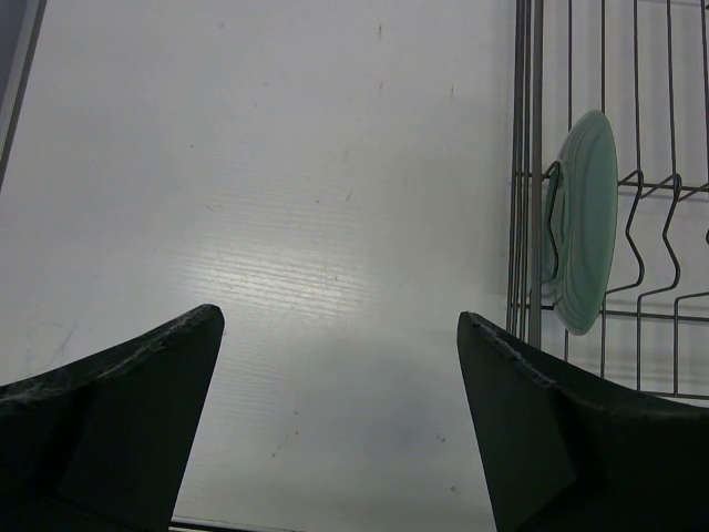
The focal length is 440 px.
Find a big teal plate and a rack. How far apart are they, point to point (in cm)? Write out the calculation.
Big teal plate: pixel (582, 193), depth ≈ 24.6 cm
Rack: pixel (602, 47), depth ≈ 39.1 cm
Gap across the image ≈ 18.6 cm
Depth gap = 39.1 - 24.6 = 14.5 cm
Total distance = √(gap across the image² + depth gap²) = √(18.6² + 14.5²) = 23.6 cm
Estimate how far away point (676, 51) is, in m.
0.395
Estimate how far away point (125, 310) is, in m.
0.349
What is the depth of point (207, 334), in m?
0.138
